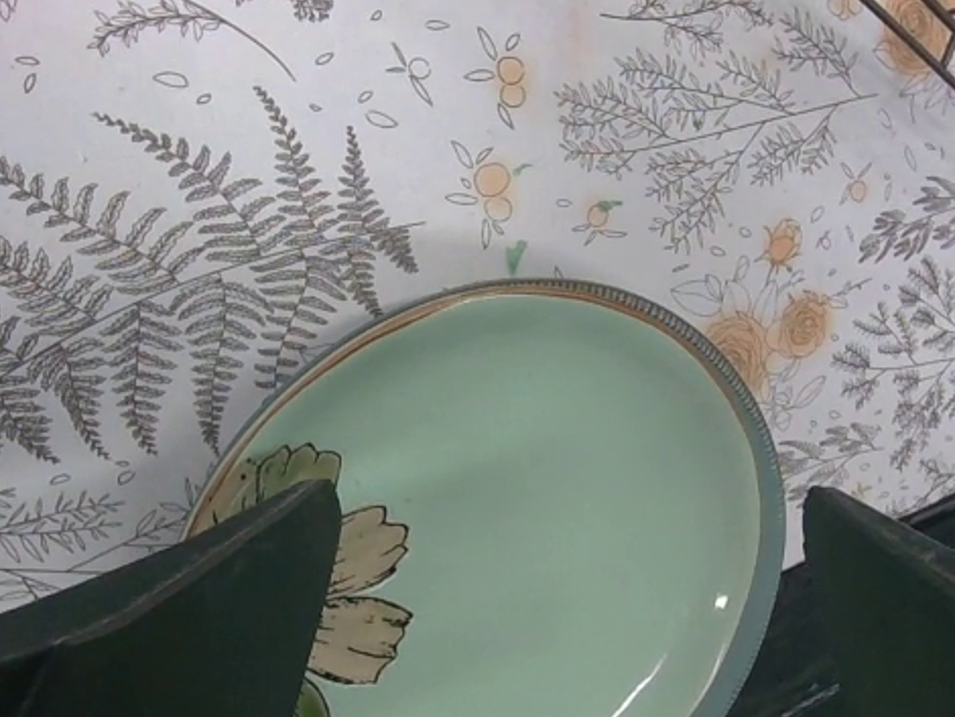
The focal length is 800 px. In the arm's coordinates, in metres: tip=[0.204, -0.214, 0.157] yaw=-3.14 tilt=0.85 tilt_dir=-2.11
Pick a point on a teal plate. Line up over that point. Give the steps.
Teal plate: at (547, 460)
Spot straight below the gripper: (404, 416)
Offset right in the image ≈ 0.050 m
Offset up in the image ≈ -0.020 m
Image right, in the arm's axes = (cos(yaw), sin(yaw)) = (cos(-3.14), sin(-3.14)) = (-1.000, -0.002)
Image up, in the arm's axes = (-sin(yaw), cos(yaw)) = (0.002, -1.000)
Move = offset right · image right + offset up · image up = 0.050 · (-1.000, -0.002) + (-0.020) · (0.002, -1.000) = (-0.050, 0.020) m
Goal = tip + move = (0.204, -0.214) + (-0.050, 0.020) = (0.154, -0.194) m
Distance to move = √((-0.050)² + 0.020²) = 0.054 m
Lined up before moving (within 0.02 m)? 0.054 ≥ 0.02, so no
